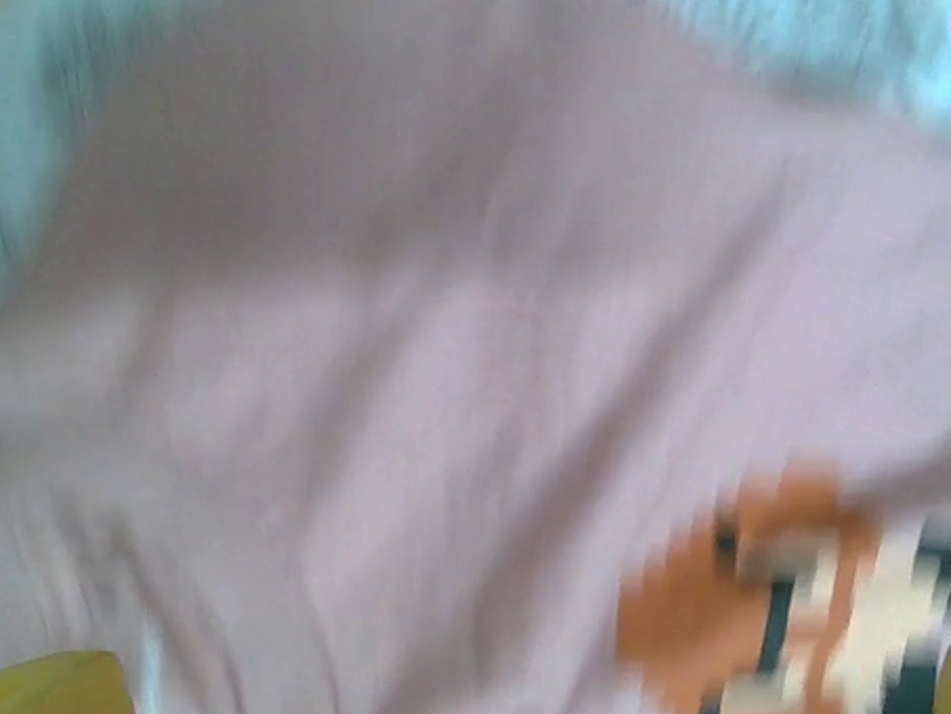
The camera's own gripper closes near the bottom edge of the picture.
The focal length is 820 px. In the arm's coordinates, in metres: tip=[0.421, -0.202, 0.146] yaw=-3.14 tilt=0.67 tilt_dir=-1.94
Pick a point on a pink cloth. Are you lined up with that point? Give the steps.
Pink cloth: pixel (437, 278)
Spot straight below the gripper: (395, 593)
Offset right in the image ≈ 0.011 m
Offset up in the image ≈ 0.088 m
Image right, in the arm's axes = (cos(yaw), sin(yaw)) = (cos(-3.14), sin(-3.14)) = (-1.000, -0.002)
Image up, in the arm's axes = (-sin(yaw), cos(yaw)) = (0.002, -1.000)
Move = offset right × image right + offset up × image up = 0.011 × (-1.000, -0.002) + 0.088 × (0.002, -1.000) = (-0.011, -0.088) m
New position = tip + move = (0.421, -0.202) + (-0.011, -0.088) = (0.410, -0.290) m
Distance to move = √((-0.011)² + (-0.088)²) = 0.089 m
Lined up (within 0.02 m)? 0.089 ≥ 0.02, so no
